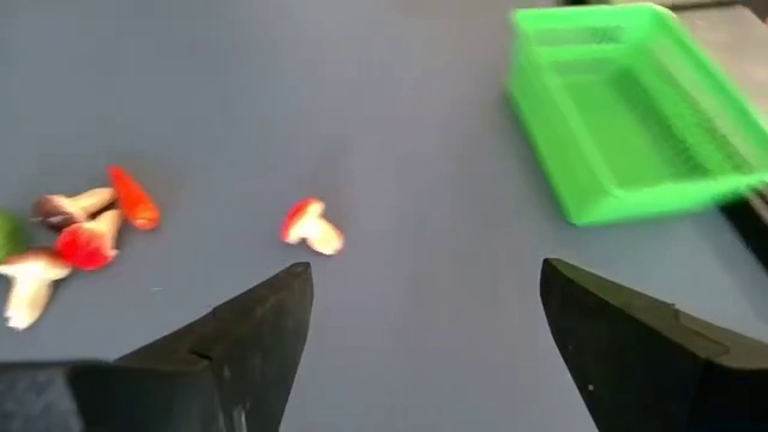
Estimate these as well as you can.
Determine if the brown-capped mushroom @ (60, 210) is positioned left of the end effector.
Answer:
Yes.
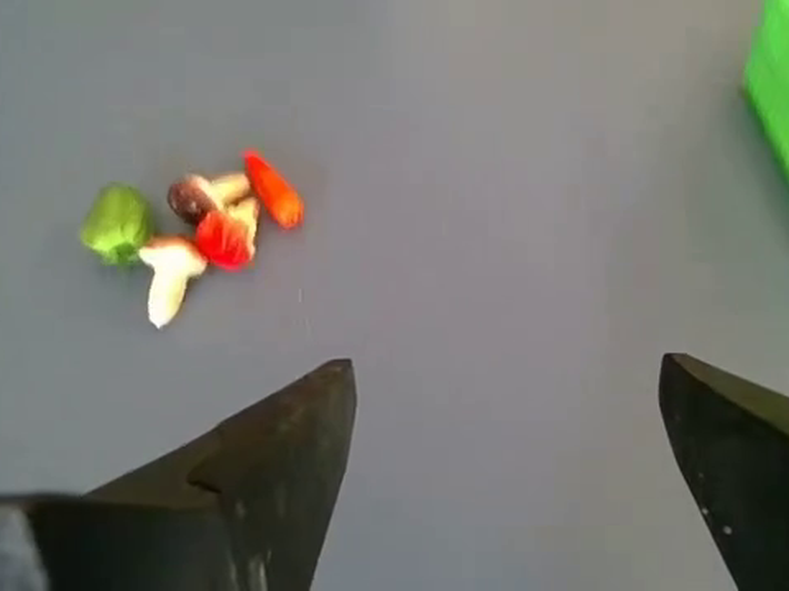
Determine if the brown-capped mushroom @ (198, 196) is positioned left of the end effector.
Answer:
Yes.
